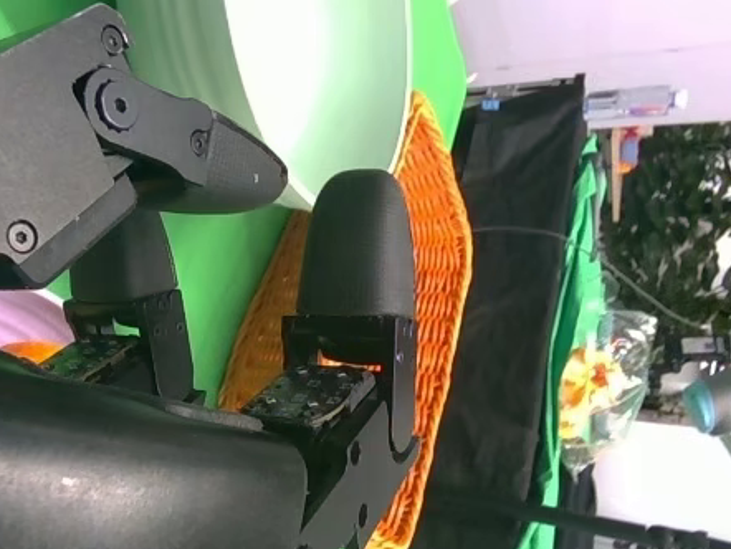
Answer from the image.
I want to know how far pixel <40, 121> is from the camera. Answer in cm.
9.4 centimeters
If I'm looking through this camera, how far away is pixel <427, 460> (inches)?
18.5 inches
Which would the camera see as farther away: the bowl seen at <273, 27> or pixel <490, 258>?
Pixel <490, 258>
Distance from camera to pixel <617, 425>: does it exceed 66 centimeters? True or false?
True
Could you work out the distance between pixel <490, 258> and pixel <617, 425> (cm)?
32.4 centimeters
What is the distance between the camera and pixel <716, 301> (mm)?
3808 millimeters
